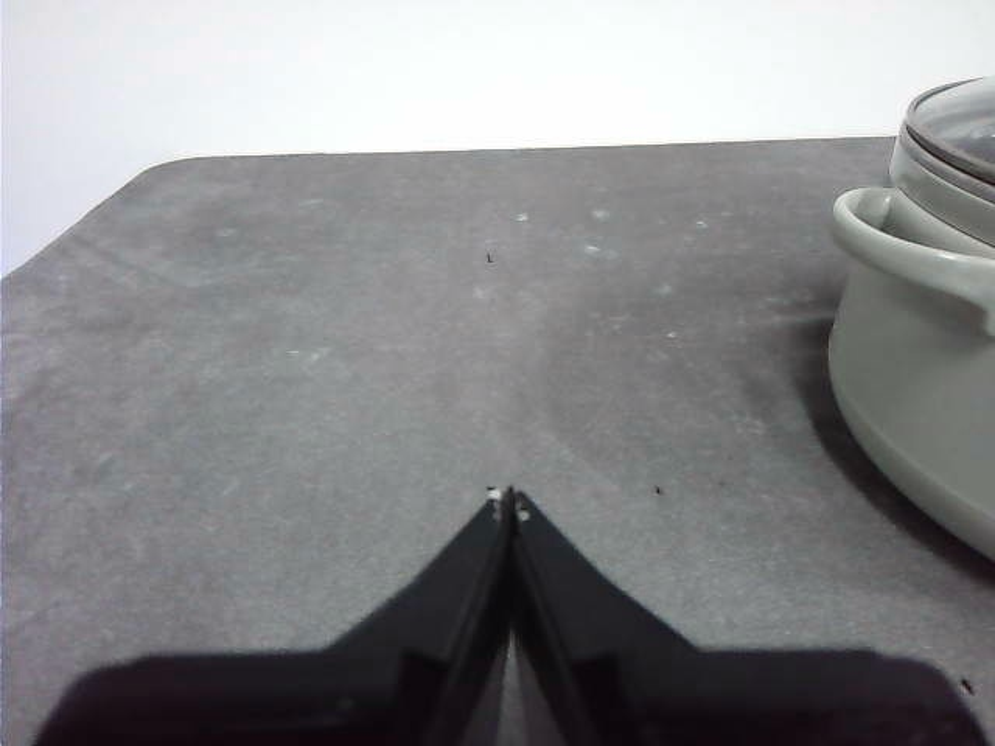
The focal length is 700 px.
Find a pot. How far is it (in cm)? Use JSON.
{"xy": [918, 358], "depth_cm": 25.6}
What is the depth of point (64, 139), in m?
0.734
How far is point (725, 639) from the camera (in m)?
0.248
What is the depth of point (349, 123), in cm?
73.9
